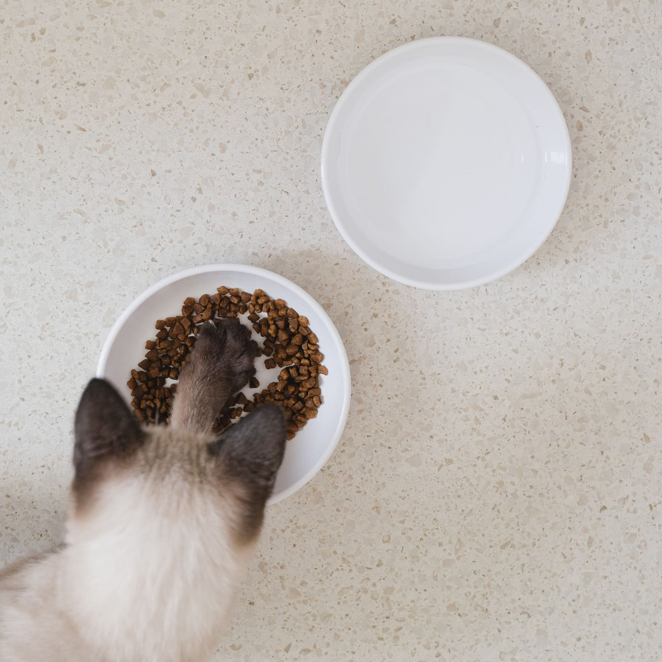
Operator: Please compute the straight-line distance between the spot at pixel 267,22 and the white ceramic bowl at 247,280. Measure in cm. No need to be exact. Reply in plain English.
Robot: The estimated distance from the white ceramic bowl at 247,280 to the spot at pixel 267,22 is 16 centimetres.
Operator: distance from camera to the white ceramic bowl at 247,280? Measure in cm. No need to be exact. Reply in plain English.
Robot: The camera is separated from the white ceramic bowl at 247,280 by 51 centimetres.
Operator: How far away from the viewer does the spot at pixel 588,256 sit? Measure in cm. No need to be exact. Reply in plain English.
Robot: The spot at pixel 588,256 sits 54 centimetres from the camera.
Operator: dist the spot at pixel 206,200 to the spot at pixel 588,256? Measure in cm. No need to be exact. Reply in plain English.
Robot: Between the spot at pixel 206,200 and the spot at pixel 588,256, the distance is 25 centimetres.
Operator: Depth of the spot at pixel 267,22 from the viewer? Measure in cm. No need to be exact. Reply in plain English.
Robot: Looking through the camera, the spot at pixel 267,22 is about 52 centimetres away.
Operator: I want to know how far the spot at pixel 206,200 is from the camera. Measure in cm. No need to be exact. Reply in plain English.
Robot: The distance from the camera to the spot at pixel 206,200 is 53 centimetres.
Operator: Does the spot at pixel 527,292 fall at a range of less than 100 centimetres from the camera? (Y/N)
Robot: Y
